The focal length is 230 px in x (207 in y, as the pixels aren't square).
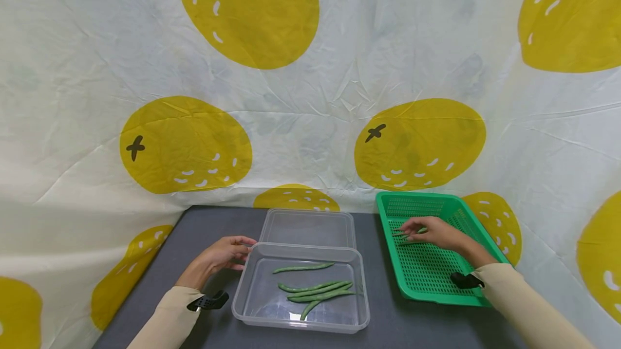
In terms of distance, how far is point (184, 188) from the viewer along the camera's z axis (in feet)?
2.288

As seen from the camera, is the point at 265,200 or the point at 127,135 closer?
the point at 127,135

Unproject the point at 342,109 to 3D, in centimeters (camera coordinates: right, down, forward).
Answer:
(7.7, -17.2, 55.0)

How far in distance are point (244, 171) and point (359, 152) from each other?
35.1 cm

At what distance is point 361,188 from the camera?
0.719m

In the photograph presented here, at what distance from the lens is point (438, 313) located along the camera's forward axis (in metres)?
0.544

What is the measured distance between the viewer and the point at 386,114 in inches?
22.03

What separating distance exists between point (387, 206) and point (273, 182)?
37.2 centimetres

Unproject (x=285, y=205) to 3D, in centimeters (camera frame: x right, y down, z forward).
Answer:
(-8.6, 11.8, 78.6)

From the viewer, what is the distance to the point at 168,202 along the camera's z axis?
2.191 ft

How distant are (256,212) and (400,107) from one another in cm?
56.9

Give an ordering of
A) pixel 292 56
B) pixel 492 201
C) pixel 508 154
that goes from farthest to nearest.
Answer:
1. pixel 492 201
2. pixel 508 154
3. pixel 292 56

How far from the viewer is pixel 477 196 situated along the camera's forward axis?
0.713 meters

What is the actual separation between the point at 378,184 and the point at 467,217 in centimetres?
26.3

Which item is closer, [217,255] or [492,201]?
[217,255]

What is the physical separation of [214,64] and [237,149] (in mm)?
239

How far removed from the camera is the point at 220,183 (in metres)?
0.718

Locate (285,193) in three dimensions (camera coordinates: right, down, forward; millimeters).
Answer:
(-83, 72, 757)

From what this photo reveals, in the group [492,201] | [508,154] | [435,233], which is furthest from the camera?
[492,201]

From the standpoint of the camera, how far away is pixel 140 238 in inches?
22.13

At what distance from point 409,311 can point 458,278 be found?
15.5 centimetres

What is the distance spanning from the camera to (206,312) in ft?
1.749

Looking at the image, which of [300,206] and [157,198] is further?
[300,206]
